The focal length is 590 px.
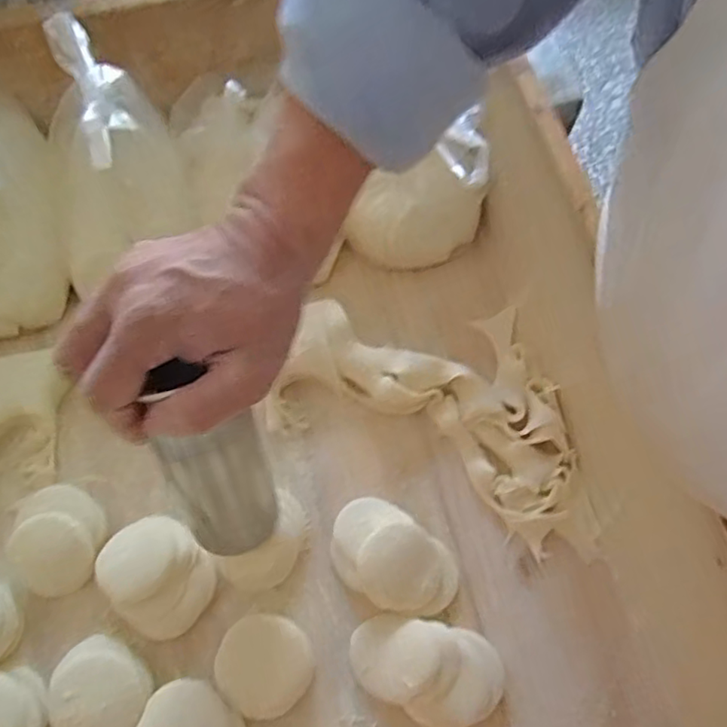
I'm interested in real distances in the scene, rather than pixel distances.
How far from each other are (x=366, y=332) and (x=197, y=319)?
29.1 centimetres

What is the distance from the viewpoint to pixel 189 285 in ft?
0.806

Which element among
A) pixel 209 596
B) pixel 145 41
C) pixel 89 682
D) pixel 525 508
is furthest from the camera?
pixel 145 41

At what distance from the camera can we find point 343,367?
0.489 meters

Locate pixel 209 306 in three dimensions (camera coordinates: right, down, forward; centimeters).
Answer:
(-6.3, -2.1, 24.5)

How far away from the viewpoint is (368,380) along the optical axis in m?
0.483

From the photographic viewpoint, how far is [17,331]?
1.626 feet

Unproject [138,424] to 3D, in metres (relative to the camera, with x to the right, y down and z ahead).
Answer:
(-0.100, 0.028, 0.255)

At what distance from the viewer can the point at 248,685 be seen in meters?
0.354

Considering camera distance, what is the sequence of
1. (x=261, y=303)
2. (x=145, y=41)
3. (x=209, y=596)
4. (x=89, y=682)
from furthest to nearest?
1. (x=145, y=41)
2. (x=209, y=596)
3. (x=89, y=682)
4. (x=261, y=303)

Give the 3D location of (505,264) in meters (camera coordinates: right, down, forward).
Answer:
(0.117, -0.077, 0.538)

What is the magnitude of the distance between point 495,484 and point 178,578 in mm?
240

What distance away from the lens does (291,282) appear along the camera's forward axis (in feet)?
0.863

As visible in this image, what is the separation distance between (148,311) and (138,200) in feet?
1.048

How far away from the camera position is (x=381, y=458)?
46.0 cm

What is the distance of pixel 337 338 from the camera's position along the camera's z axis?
49.2 cm

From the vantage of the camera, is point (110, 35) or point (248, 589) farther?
point (110, 35)

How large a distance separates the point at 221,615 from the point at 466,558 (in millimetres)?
182

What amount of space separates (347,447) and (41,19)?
0.418 metres

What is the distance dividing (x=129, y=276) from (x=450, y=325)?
0.326m

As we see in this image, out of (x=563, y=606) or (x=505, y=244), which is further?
(x=505, y=244)

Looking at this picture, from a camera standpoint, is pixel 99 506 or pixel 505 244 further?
pixel 505 244

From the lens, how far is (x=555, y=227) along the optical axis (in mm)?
478
